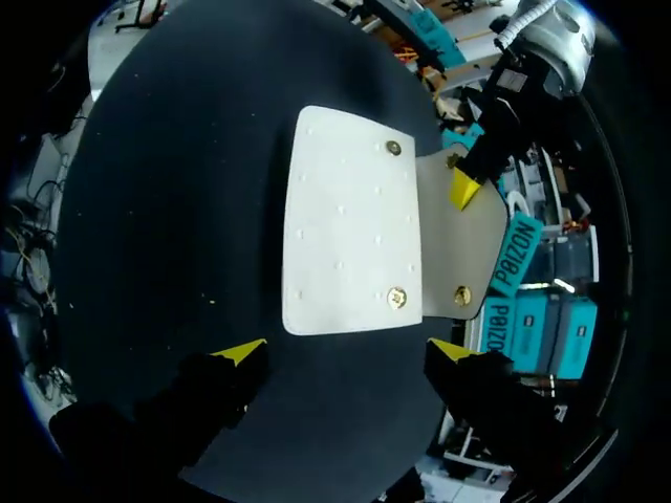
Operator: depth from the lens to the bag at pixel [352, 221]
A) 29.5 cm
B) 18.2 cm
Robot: B
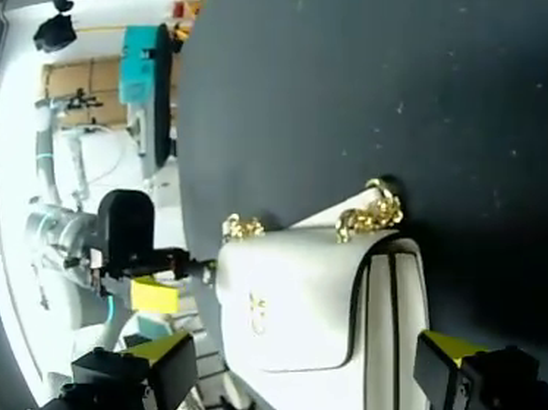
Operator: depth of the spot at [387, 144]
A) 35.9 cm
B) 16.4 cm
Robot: B
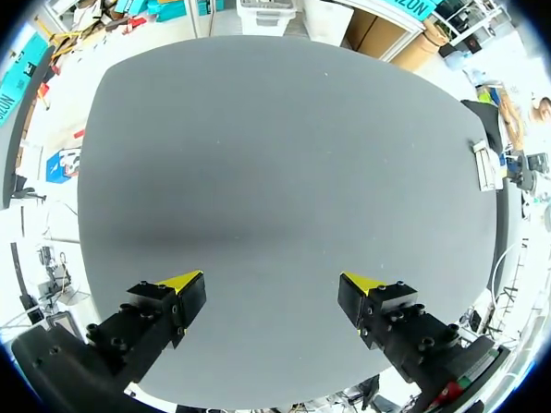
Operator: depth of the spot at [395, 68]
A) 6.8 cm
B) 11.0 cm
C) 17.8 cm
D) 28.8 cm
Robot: D
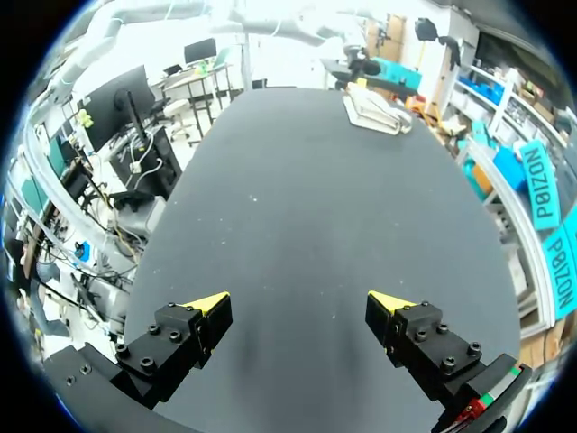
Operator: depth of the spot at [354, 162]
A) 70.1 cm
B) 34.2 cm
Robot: B
